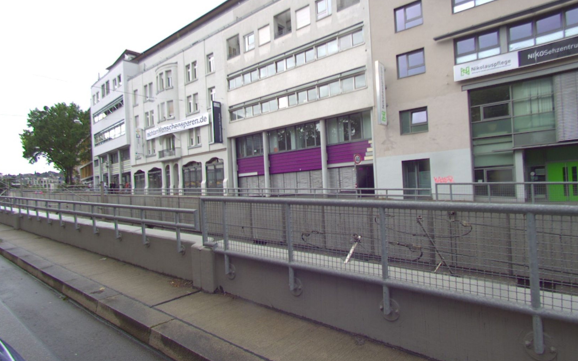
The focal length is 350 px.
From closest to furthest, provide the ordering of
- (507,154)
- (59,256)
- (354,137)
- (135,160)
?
(59,256), (507,154), (354,137), (135,160)

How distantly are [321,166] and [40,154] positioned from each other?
63228mm

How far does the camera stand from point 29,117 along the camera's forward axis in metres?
73.4

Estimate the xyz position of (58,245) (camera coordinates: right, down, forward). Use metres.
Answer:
(-5.30, 1.45, 8.10)

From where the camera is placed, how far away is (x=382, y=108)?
2311cm

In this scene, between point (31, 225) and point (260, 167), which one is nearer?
point (31, 225)

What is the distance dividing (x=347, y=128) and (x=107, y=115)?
39.7 metres

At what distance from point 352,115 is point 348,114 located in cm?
48

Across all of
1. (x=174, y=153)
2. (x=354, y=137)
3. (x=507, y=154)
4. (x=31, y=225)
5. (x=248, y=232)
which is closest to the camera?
(x=31, y=225)

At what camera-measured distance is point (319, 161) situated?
28.4 metres

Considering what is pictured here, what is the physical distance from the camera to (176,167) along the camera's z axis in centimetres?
4132

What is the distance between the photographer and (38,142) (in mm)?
66166

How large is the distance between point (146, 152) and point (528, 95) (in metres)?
41.0

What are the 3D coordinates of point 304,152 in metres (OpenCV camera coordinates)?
(1.26, -2.29, 29.40)

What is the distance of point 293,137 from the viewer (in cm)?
3069

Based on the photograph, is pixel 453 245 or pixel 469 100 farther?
pixel 469 100

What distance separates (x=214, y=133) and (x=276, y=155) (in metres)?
7.25

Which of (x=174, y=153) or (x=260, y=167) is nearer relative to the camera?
(x=260, y=167)

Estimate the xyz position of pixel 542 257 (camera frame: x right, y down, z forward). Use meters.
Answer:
(6.22, 1.84, 8.59)

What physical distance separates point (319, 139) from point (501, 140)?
52.2 feet

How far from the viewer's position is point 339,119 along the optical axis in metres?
27.5

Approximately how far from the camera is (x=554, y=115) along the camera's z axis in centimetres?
1839

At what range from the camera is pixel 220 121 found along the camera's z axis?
35054mm
